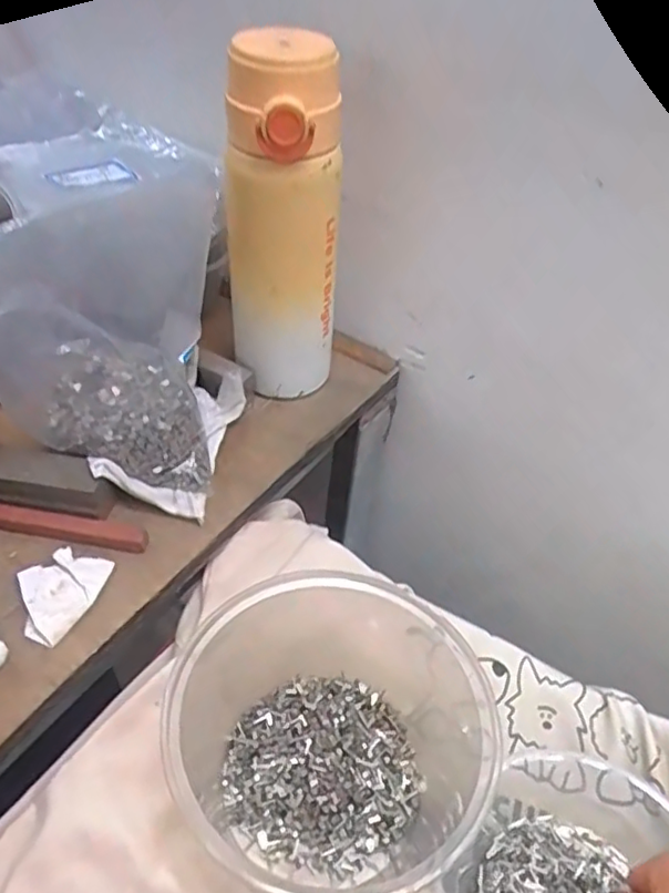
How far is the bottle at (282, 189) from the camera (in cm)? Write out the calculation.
Edge pixels: (282, 27), (282, 399)
Actual span ≈ 23.1 cm
Span in the image = 399 − 27 = 372 px
Focal length ≈ 670 px
Depth = focal length × actual span / span in the image = 670 × 23.1 / 372 = 41.6 cm
